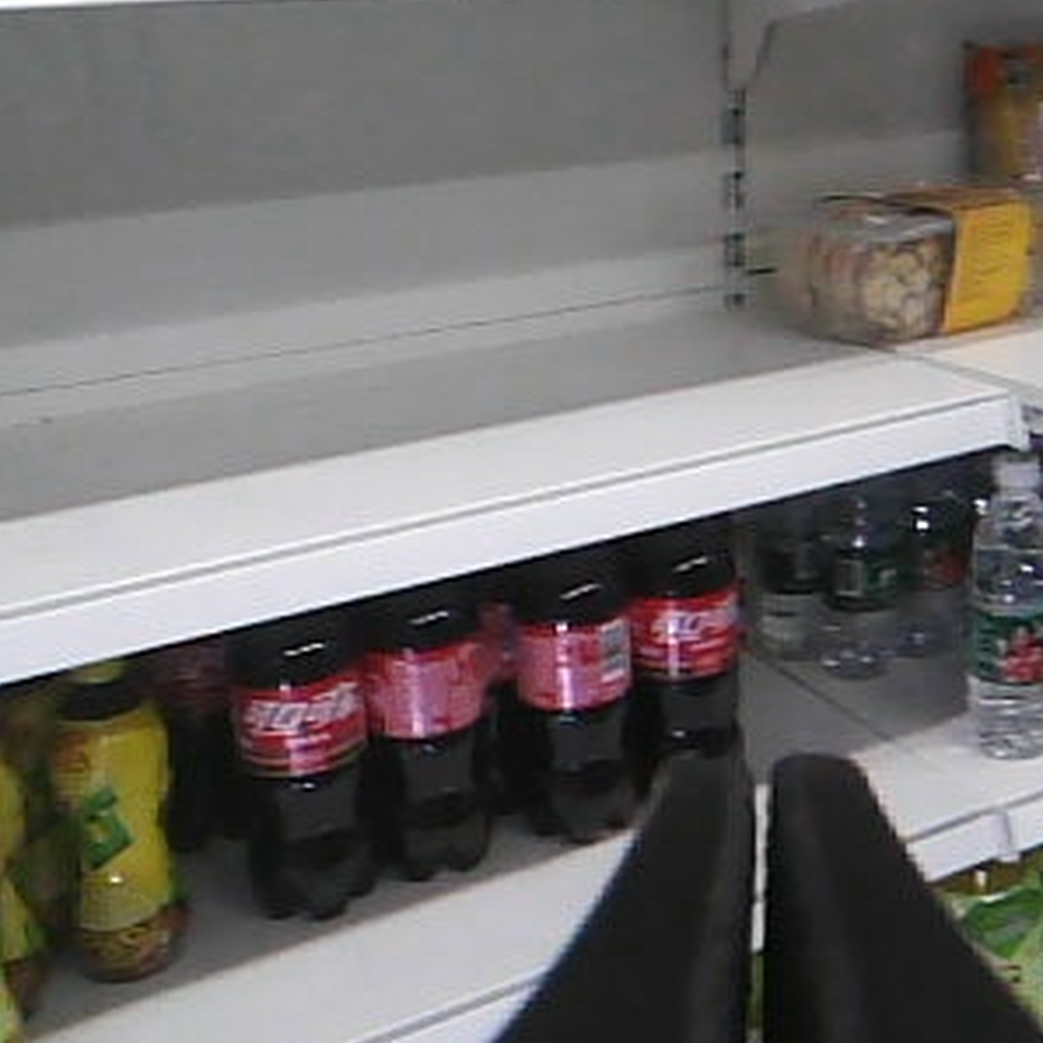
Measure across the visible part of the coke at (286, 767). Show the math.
Physical size ~ 7.1 cm
Edge pixels: (241, 772), (363, 761)
Size in the image = sqrt((363 - 241)**2 + (772 - 761)**2) = 122 px
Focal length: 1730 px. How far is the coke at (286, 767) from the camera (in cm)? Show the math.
Distance = focal length * physical size / size in the image = 1730 * 7.1 / 122 = 100.7 cm
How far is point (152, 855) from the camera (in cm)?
100.9
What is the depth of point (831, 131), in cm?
138.8
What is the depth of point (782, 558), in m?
1.40
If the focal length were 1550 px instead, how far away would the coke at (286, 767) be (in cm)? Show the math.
Distance = focal length * physical size / size in the image = 1550 * 7.1 / 122 = 90.2 cm
